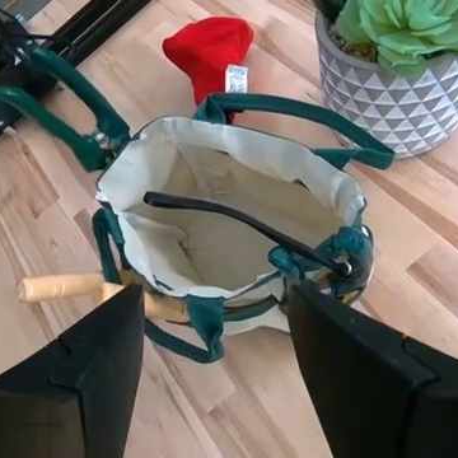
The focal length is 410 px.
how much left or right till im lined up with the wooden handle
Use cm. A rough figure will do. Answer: left by 9 centimetres
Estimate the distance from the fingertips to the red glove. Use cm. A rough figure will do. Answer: 40 centimetres
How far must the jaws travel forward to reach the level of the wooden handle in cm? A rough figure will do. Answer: 15 centimetres
